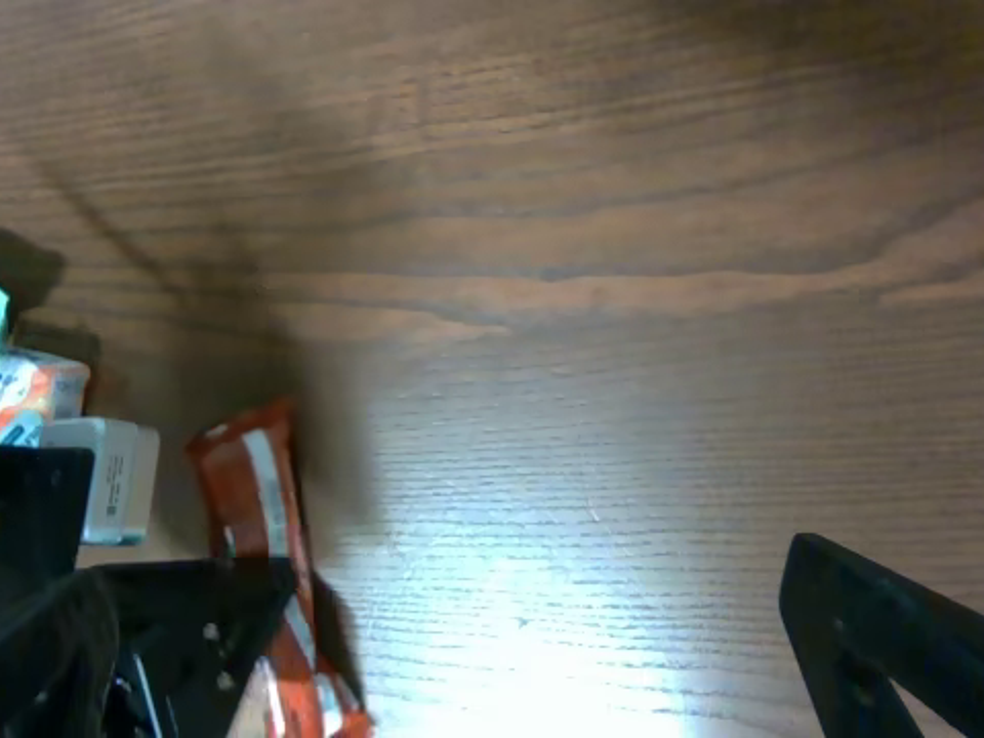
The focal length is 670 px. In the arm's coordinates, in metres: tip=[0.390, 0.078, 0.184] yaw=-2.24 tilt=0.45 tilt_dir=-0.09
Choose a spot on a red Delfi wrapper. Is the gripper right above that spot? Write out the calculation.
Red Delfi wrapper: pixel (238, 454)
Spot straight below the gripper: (544, 425)
Offset right in the picture ≈ -0.137 m
Offset up in the picture ≈ -0.018 m
Picture right, in the arm's axes = (cos(yaw), sin(yaw)) = (cos(-2.24), sin(-2.24)) = (-0.620, -0.784)
Picture up, in the arm's axes = (-sin(yaw), cos(yaw)) = (0.784, -0.620)
Move = offset right · picture right + offset up · picture up = -0.137 · (-0.620, -0.784) + (-0.018) · (0.784, -0.620) = (0.071, 0.119) m
Goal = tip + move = (0.390, 0.078) + (0.071, 0.119) = (0.461, 0.197) m
Length of the move = √(0.071² + 0.119²) = 0.139 m
Lined up (within 0.02 m)? 0.139 ≥ 0.02, so no
